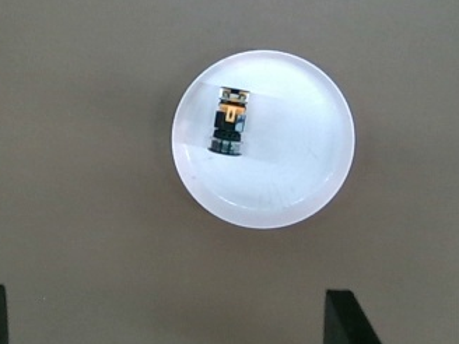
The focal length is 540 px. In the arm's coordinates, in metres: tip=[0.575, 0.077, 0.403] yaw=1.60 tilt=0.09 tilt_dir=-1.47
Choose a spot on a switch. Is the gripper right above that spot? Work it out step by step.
Switch: pixel (231, 120)
Where the gripper would land: (226, 118)
Gap right in the image ~ 0.004 m
Gap up in the image ~ -0.002 m
Image right, in the arm's axes = (cos(yaw), sin(yaw)) = (cos(1.60), sin(1.60)) = (-0.029, 1.000)
Image up, in the arm's axes = (-sin(yaw), cos(yaw)) = (-1.000, -0.029)
Move = gap right * image right + gap up * image up = 0.004 * (-0.029, 1.000) + (-0.002) * (-1.000, -0.029) = (0.002, 0.004) m
New position = tip + move = (0.575, 0.077) + (0.002, 0.004) = (0.577, 0.081) m
Length of the move = sqrt(0.002**2 + 0.004**2) = 0.004 m
Lined up (within 0.02 m)? 0.004 < 0.02, so yes
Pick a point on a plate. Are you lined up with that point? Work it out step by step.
Plate: pixel (294, 174)
Where the gripper would land: (226, 118)
Gap right in the image ~ 0.068 m
Gap up in the image ~ -0.061 m
Image right, in the arm's axes = (cos(yaw), sin(yaw)) = (cos(1.60), sin(1.60)) = (-0.029, 1.000)
Image up, in the arm's axes = (-sin(yaw), cos(yaw)) = (-1.000, -0.029)
Move = gap right * image right + gap up * image up = 0.068 * (-0.029, 1.000) + (-0.061) * (-1.000, -0.029) = (0.059, 0.070) m
New position = tip + move = (0.575, 0.077) + (0.059, 0.070) = (0.634, 0.147) m
Length of the move = sqrt(0.059**2 + 0.070**2) = 0.092 m
Lined up (within 0.02 m)? 0.092 >= 0.02, so no
